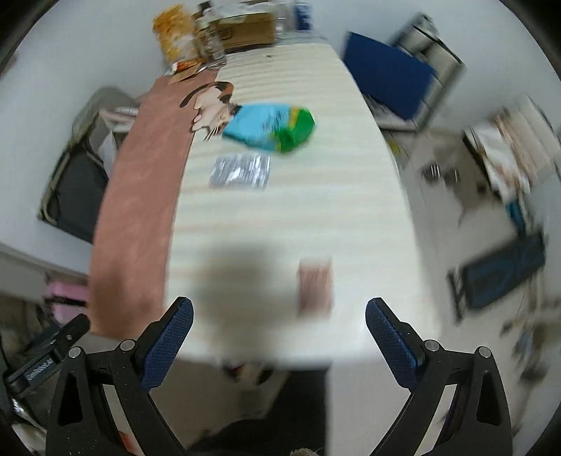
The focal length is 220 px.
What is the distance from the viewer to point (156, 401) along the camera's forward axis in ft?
2.784

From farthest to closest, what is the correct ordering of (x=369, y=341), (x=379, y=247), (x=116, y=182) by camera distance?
(x=116, y=182), (x=379, y=247), (x=369, y=341)

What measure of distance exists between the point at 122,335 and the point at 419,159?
1.629 meters

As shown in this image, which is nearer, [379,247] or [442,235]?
[379,247]

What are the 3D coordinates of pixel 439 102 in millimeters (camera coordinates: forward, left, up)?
(544, -634, 532)

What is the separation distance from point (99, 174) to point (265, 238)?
1087 millimetres

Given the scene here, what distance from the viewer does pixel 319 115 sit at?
398mm

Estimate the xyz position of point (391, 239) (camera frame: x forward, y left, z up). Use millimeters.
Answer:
(307, -177, -1)

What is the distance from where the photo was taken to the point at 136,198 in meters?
0.397

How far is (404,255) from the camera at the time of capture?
29.6 centimetres

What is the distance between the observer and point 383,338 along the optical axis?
8.9cm

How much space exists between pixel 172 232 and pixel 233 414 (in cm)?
101.8

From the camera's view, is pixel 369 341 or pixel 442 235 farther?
pixel 442 235

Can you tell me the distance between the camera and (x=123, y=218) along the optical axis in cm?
38.6

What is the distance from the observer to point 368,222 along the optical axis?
1.048 feet

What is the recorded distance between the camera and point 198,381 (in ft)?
2.903

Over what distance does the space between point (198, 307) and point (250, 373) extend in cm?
53.0

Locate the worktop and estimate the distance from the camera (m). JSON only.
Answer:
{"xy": [315, 218], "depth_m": 0.332}
